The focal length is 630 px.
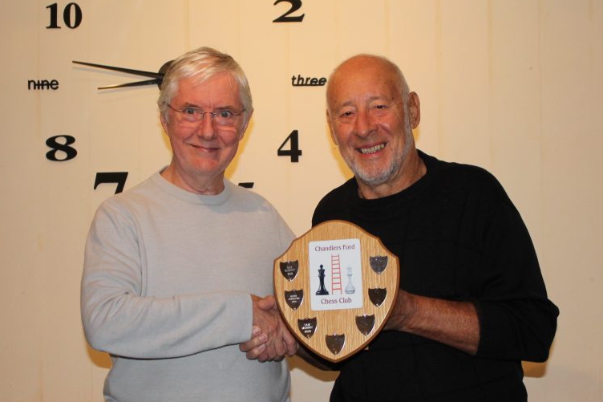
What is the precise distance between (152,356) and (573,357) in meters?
1.89

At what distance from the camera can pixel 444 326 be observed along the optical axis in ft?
4.91

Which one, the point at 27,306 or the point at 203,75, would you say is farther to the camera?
the point at 27,306

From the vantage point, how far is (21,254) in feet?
8.80

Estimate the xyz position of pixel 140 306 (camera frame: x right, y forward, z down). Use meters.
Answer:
(-0.37, 1.44, 0.24)

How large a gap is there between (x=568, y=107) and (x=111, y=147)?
1935 mm

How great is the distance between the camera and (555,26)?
2660 mm

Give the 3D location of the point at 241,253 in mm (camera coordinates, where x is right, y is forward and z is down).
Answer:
(-160, 1687, 140)

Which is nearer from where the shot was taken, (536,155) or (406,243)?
(406,243)

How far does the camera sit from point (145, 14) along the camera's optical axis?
2.72 meters

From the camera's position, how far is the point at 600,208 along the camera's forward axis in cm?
261

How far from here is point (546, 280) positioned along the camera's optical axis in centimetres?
261

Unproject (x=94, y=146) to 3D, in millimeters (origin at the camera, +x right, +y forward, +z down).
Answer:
(-880, 2702, -230)

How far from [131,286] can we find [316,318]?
456 mm

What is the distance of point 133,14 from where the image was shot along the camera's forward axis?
272 centimetres

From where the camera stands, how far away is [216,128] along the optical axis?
169 cm

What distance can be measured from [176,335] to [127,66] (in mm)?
1622

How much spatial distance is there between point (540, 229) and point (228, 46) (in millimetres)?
1519

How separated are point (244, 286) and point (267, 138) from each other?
3.77 ft

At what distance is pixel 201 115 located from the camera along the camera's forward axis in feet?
5.52

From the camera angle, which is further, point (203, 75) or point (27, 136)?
point (27, 136)
